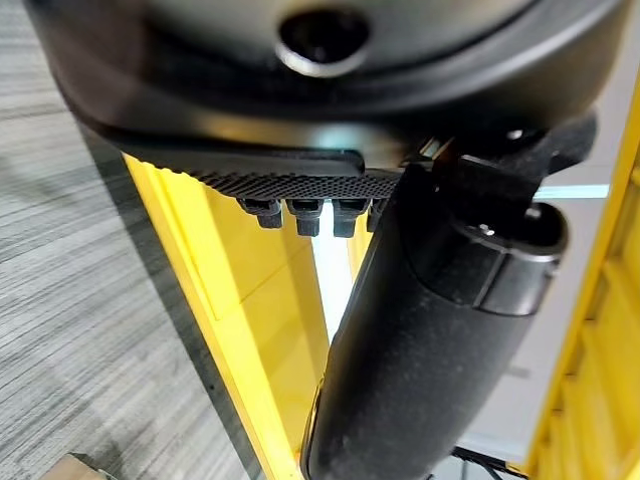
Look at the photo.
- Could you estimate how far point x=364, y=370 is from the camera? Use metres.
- 0.064 m
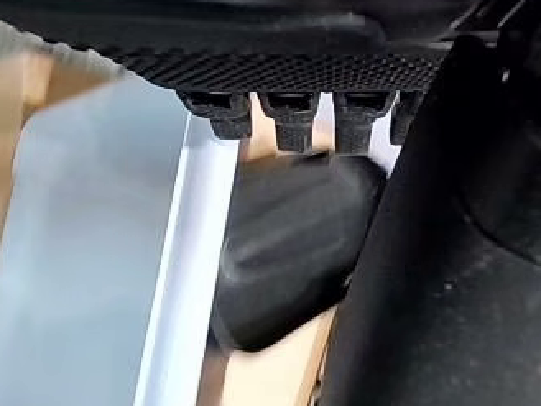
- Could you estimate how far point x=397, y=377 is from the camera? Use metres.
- 0.063 m
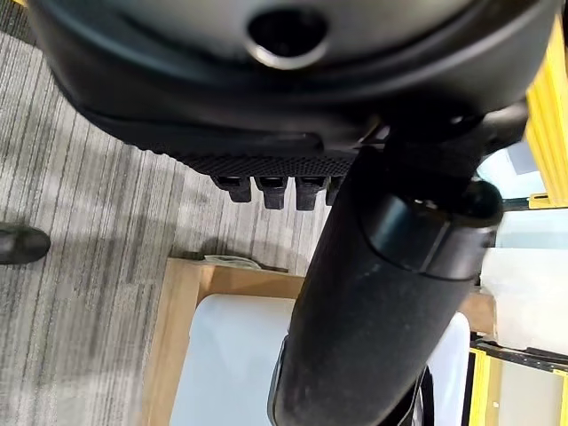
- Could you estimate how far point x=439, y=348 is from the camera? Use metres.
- 0.501 m
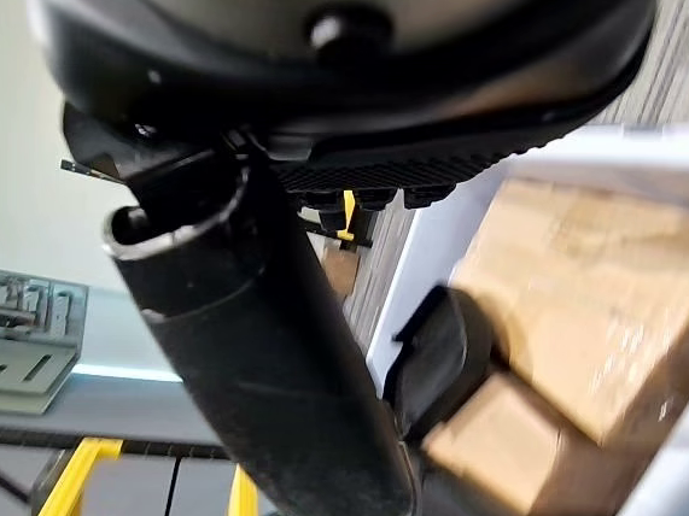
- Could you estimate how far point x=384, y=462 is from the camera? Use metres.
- 0.074 m
